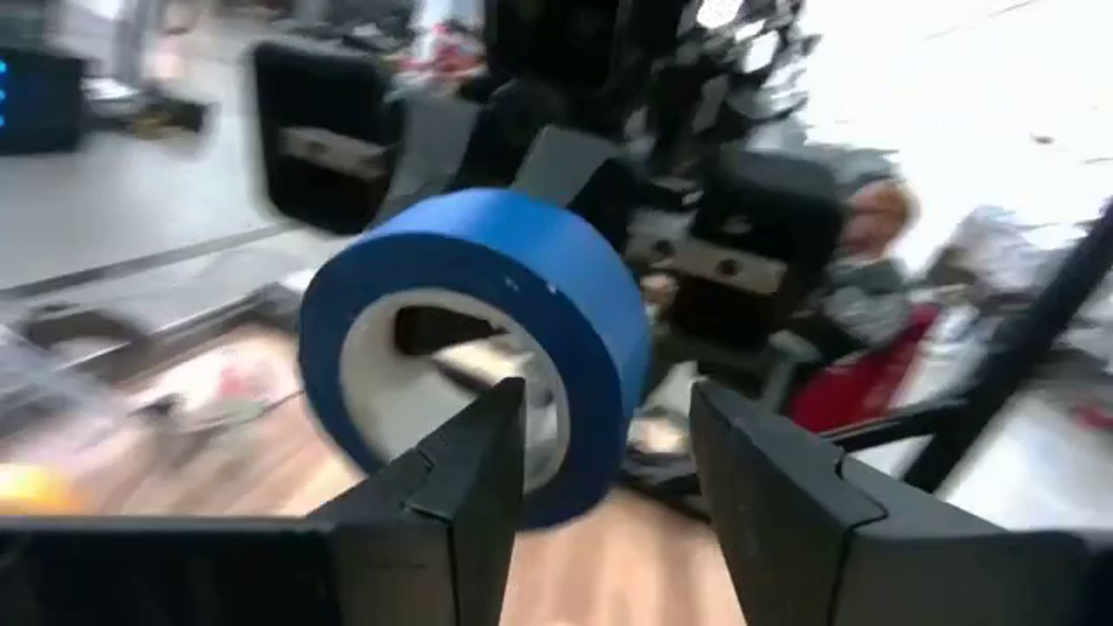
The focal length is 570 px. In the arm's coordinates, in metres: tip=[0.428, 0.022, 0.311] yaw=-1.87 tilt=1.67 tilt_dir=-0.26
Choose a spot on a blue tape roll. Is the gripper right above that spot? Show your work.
Blue tape roll: at (484, 244)
Where the gripper would land: (612, 416)
Gap right in the picture ≈ -0.034 m
Gap up in the picture ≈ -0.016 m, ignoring height (the point only appears above the landing spot because of the viewpoint)
Picture right, in the arm's axes = (cos(yaw), sin(yaw)) = (cos(-1.87), sin(-1.87)) = (-0.295, -0.956)
Picture up, in the arm's axes = (-sin(yaw), cos(yaw)) = (0.956, -0.295)
Move = gap right * picture right + gap up * picture up = -0.034 * (-0.295, -0.956) + (-0.016) * (0.956, -0.295) = (-0.005, 0.037) m
Goal = tip + move = (0.428, 0.022) + (-0.005, 0.037) = (0.423, 0.059) m
Distance to move = sqrt((-0.005)^2 + 0.037^2) = 0.037 m
Lined up (within 0.02 m)? 0.037 >= 0.02, so no
